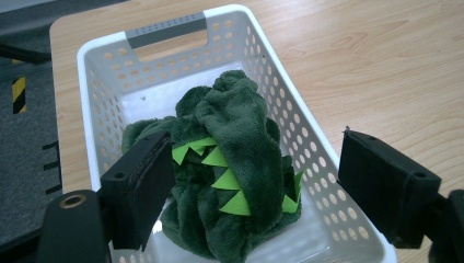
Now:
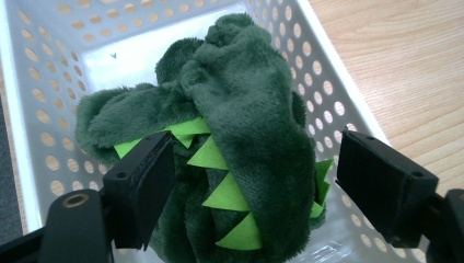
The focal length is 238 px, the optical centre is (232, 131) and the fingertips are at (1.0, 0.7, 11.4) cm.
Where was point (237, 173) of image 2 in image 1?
[233, 165]
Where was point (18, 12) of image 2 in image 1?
[89, 70]
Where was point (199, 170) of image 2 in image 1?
[207, 173]
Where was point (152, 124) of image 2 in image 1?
[177, 141]
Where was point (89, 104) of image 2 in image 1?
[132, 129]
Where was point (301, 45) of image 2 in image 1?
[278, 90]
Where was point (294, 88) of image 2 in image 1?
[276, 119]
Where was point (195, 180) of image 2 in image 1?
[204, 181]
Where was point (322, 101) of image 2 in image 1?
[294, 128]
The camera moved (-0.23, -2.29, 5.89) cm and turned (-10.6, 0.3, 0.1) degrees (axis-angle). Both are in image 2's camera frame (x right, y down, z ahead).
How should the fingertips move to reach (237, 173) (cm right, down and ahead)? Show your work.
Match in image 1: (233, 165)
Lens distortion: small
With the camera's turn undone = (233, 165) rotated by (10.6, -0.3, -0.1) degrees = (232, 121)
Parallax in y = 121 - 173 = -52 px
Pixels from centre = 121 - 131 = -10 px
Depth = (focal length * move down - pixels from centre * move ahead) / parallax = (238 * (-2.29) - (-10) * 5.89) / (-52) = (-545.02 - (-58.9)) / (-52) = -486.12 / (-52) = 9.3 cm
Right of the camera = (x - centre x) * depth / focal length = (237 - 232) * 9.3 / 238 = 0.2 cm
Down from the camera = (y - centre y) * depth / focal length = (173 - 131) * 9.3 / 238 = 1.6 cm
From the fingertips = (right, down, depth) - fingertips = (0.2, 1.6, 9.3) - (1.0, 0.7, 11.4) = (-0.8, 0.9, -2.1) cm
Would closing now pinch that exact spot? yes
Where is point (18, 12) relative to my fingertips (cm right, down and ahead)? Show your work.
Match in image 1: (89, 70)
Lens distortion: small
With the camera's turn undone = (89, 70) rotated by (10.6, -0.3, -0.1) degrees = (77, 20)
Parallax in x = 77 - 18 = 59 px
Pixels from centre = 77 - 232 = -155 px
Depth = (focal length * move right - pixels from centre * move ahead) / parallax = (238 * (-0.23) - (-155) * 5.89) / 59 = (-54.74 - (-912.95)) / 59 = 858.21 / 59 = 14.5 cm
Right of the camera = (x - centre x) * depth / focal length = (18 - 232) * 14.5 / 238 = -13.0 cm
Down from the camera = (y - centre y) * depth / focal length = (12 - 131) * 14.5 / 238 = -7.2 cm
From the fingertips = (right, down, depth) - fingertips = (-13.0, -7.2, 14.5) - (1.0, 0.7, 11.4) = (-14.0, -7.9, 3.1) cm
Would closing now pinch that exact spot? no
